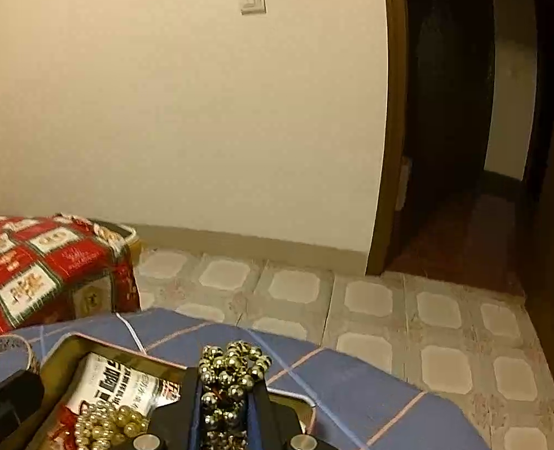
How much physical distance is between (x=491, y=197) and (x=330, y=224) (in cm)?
188.5

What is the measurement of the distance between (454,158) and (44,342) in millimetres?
2895

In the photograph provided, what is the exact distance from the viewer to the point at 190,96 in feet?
3.834

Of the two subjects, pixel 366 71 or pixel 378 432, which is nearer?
pixel 378 432

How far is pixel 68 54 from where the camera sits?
1131 millimetres

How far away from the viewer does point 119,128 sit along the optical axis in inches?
50.22

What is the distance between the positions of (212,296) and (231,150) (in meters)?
0.557

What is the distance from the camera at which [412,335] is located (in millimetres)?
1061

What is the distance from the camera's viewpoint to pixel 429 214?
1.932 metres

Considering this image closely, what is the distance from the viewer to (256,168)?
1.263m

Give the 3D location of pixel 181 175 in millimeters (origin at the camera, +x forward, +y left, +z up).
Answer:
(1334, 381, 211)

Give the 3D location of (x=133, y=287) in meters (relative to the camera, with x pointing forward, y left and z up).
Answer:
(0.515, 0.236, -0.099)

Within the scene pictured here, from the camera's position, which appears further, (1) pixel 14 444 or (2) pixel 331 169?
(2) pixel 331 169

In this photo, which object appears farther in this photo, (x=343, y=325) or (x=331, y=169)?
(x=331, y=169)

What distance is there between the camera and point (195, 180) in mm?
1332

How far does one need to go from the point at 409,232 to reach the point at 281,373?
1.626m

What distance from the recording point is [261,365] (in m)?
0.103
